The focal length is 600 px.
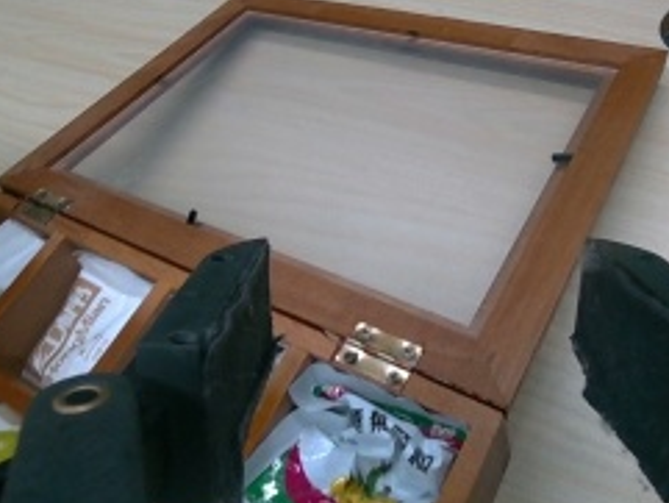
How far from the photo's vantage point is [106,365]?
212 millimetres

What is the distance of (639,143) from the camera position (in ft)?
0.854

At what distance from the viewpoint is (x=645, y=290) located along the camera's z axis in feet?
0.222

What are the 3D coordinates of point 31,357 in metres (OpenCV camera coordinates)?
(-0.123, 0.043, 0.253)

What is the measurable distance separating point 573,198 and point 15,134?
1.144 feet

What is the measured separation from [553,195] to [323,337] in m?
0.100

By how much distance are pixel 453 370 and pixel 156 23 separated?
13.73 inches

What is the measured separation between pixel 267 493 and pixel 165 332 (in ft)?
0.386

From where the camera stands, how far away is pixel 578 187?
0.218 meters

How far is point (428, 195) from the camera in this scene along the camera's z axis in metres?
0.277

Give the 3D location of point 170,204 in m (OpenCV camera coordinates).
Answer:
(-0.085, -0.025, 0.321)

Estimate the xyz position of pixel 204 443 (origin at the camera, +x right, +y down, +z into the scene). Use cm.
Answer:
(-1.6, 2.3, 7.5)

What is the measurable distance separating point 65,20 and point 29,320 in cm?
29.6

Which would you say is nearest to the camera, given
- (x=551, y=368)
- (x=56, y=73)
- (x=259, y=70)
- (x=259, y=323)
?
(x=259, y=323)

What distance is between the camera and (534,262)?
0.200 m

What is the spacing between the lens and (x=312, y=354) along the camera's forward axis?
0.633 ft

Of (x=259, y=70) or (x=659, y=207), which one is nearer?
(x=659, y=207)

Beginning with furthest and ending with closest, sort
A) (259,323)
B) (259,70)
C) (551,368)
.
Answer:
(259,70) → (551,368) → (259,323)

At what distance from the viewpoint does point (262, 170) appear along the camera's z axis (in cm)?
31.6

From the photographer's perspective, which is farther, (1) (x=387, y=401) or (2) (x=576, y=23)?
(2) (x=576, y=23)

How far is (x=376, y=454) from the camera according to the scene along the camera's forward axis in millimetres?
177

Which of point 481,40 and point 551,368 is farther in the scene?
point 481,40

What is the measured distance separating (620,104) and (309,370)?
0.169 m
